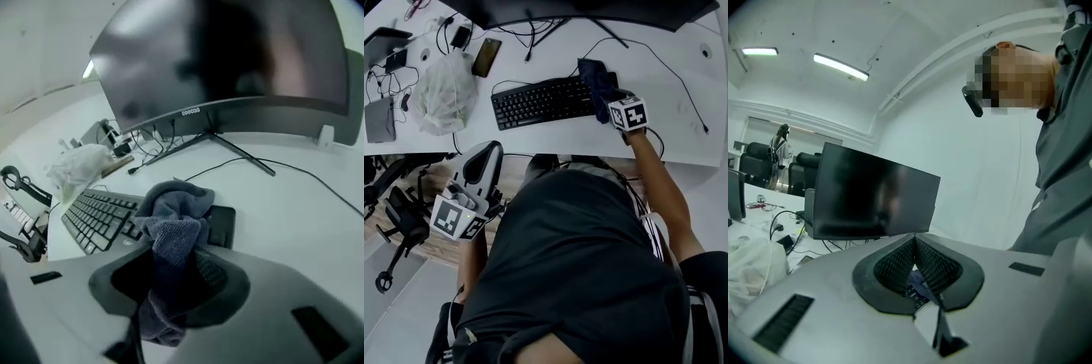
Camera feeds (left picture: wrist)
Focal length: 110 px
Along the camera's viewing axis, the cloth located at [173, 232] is 0.086 metres out.
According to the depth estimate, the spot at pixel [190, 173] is 0.252 metres from the camera.
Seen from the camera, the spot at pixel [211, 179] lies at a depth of 0.217 metres.
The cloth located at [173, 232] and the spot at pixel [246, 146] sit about 0.271 metres from each other.
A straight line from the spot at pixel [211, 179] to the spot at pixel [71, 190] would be 0.526 metres long.
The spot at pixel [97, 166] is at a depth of 0.401 metres.
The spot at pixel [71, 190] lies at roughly 0.347 metres from the camera.
